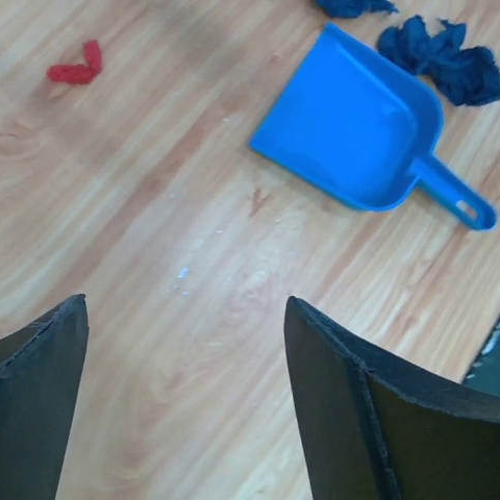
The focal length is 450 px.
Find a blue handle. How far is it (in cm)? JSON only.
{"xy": [443, 184], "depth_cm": 33.1}
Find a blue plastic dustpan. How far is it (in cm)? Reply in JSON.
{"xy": [348, 130], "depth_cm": 34.0}
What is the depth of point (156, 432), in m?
0.286
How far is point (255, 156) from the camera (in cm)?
32.5
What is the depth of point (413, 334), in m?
0.328
